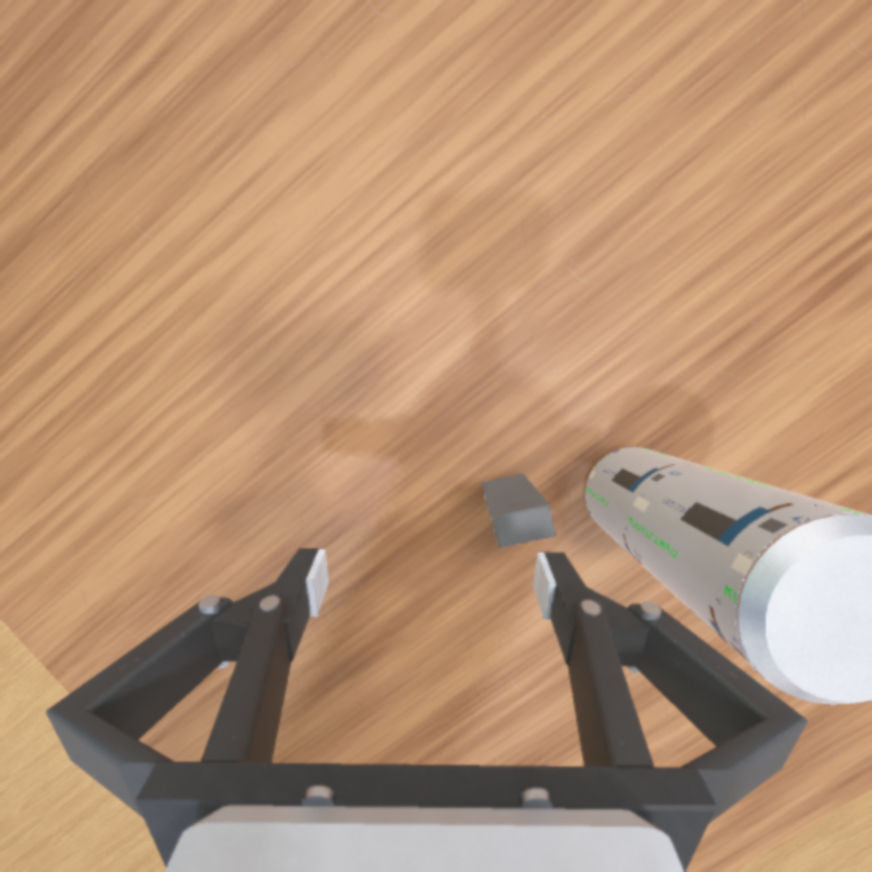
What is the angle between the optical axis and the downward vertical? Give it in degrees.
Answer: 7
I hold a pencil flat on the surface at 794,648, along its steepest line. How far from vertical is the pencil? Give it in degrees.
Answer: 90
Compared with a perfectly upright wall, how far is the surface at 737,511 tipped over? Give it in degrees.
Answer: 0
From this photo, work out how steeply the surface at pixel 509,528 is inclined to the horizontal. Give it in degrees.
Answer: 0
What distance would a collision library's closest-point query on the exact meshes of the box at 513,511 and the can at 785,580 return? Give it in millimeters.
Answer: 32
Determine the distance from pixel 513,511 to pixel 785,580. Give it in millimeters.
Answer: 90
